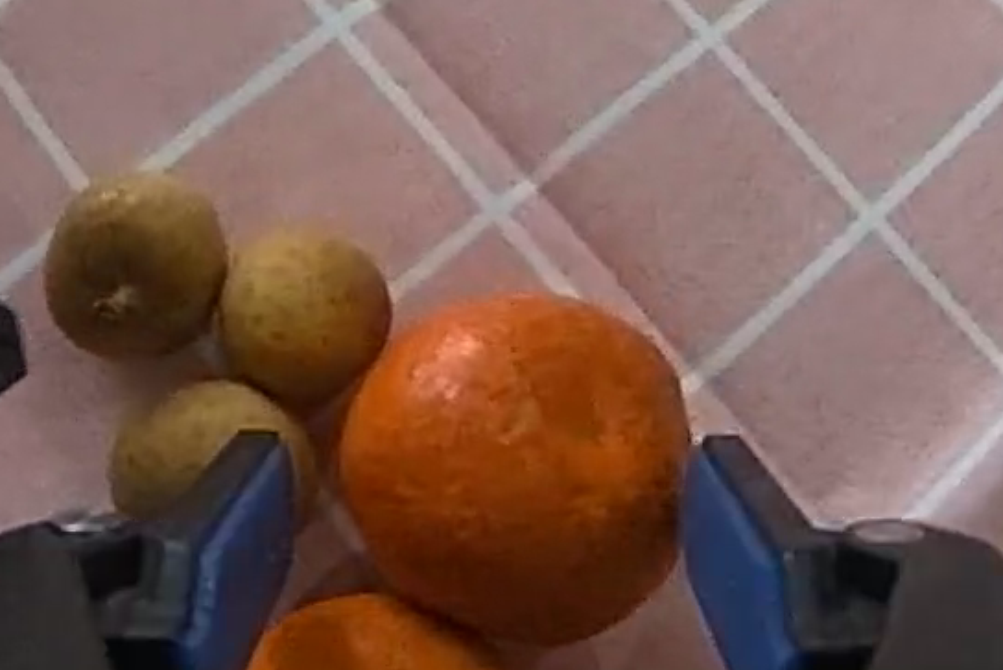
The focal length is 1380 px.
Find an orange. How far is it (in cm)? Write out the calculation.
Location: (513, 454)
Endpoints: (492, 636), (530, 293)
Apparent size = √((530 - 492)² + (636 - 293)²) = 345 px
Real size ≈ 4.1 cm
Distance from the camera = focal length · real size / apparent size = 1380 · 4.1 / 345 = 16.4 cm
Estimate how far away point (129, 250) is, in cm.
17.8
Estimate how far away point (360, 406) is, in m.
0.16
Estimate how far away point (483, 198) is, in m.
0.21
